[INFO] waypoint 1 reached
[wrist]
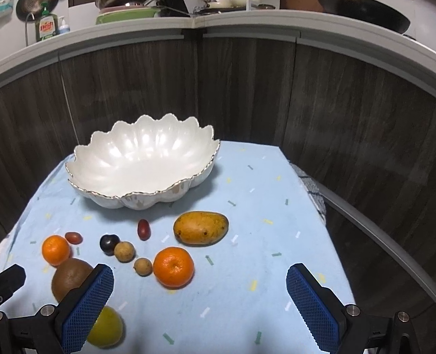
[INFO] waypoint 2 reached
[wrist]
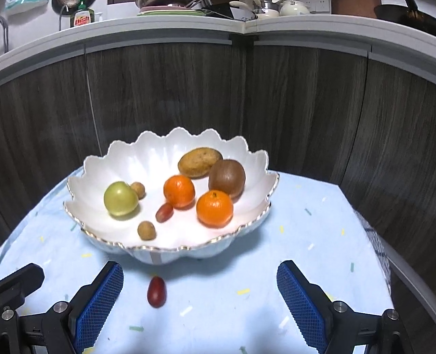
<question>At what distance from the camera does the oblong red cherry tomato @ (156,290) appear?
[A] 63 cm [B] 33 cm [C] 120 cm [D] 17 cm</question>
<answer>[D] 17 cm</answer>
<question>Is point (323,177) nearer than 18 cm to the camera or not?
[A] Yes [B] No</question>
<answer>[B] No</answer>
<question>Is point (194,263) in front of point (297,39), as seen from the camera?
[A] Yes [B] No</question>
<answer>[A] Yes</answer>
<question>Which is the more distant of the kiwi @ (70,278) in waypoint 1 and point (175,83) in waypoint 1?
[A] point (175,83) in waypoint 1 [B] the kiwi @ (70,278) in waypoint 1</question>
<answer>[A] point (175,83) in waypoint 1</answer>
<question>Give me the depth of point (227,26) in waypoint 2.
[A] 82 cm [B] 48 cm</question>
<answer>[B] 48 cm</answer>
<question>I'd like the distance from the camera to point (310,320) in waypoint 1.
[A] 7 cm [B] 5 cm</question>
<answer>[A] 7 cm</answer>
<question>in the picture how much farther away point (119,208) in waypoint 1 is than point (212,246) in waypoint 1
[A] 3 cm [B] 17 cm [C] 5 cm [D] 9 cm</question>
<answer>[C] 5 cm</answer>
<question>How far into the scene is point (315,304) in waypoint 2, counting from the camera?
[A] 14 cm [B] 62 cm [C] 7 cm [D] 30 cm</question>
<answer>[C] 7 cm</answer>
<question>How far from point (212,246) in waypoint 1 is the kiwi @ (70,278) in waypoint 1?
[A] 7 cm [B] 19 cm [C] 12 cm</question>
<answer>[B] 19 cm</answer>
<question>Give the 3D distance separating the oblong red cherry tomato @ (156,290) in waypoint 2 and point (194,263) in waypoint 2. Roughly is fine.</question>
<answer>6 cm</answer>
